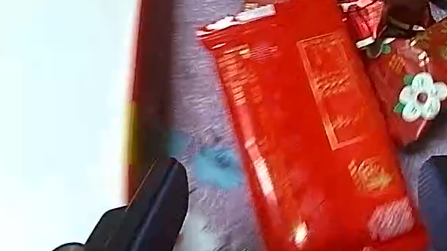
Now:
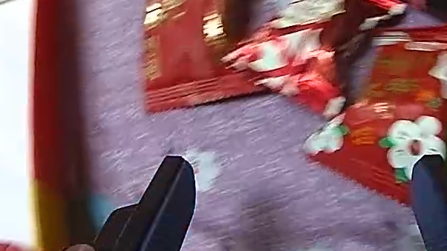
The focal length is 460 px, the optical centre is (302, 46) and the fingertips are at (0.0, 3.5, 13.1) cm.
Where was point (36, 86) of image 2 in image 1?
[139, 24]
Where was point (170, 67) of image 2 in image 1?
[268, 33]
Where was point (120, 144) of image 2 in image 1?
[205, 90]
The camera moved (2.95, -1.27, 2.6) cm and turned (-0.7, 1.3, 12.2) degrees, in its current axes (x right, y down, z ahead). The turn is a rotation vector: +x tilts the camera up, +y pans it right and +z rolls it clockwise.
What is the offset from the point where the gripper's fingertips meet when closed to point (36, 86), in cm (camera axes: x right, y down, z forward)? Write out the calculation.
Same point in image 1: (139, 24)
Lens distortion: too large to triangulate
Estimated depth ≈ 15.0 cm
Right of the camera ≈ -9.9 cm
Down from the camera ≈ 1.5 cm
From the fingertips = (right, down, depth) - fingertips = (-9.9, 1.5, 15.0) - (0.0, 3.5, 13.1) = (-9.9, -2.0, 1.9) cm
Between the fingers? no
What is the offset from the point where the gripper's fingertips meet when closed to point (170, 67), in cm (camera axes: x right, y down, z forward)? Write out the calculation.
Same point in image 1: (268, 33)
Lens distortion: small
Corrected for the turn = (268, 33) rotated by (0.7, -1.3, -12.2) degrees = (255, 36)
Shift in x = 255 - 170 = 85 px
Pixels from centre = 255 - 302 = -47 px
Depth = (focal length · move right - pixels from centre · move ahead) / shift = (460 · 2.95 - (-47) · 2.6) / 85 = (1357 - (-122.2)) / 85 = 1479.2 / 85 = 17.4 cm
Right of the camera ≈ -5.2 cm
Down from the camera ≈ 0.8 cm
From the fingertips = (right, down, depth) - fingertips = (-5.2, 0.8, 17.4) - (0.0, 3.5, 13.1) = (-5.2, -2.7, 4.3) cm
Between the fingers? no
